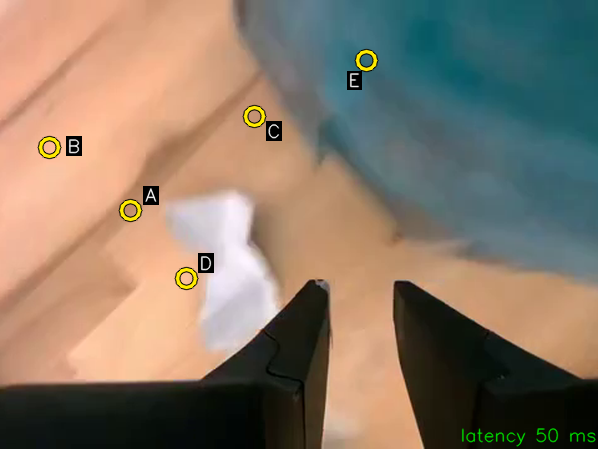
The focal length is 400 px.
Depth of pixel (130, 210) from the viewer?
267 millimeters

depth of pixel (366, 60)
262 millimeters

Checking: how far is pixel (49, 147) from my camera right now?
264 millimeters

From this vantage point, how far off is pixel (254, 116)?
265 millimeters

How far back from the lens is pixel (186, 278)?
269 millimeters

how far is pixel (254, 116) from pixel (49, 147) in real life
130 millimeters

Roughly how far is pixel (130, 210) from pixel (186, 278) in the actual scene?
56 millimeters

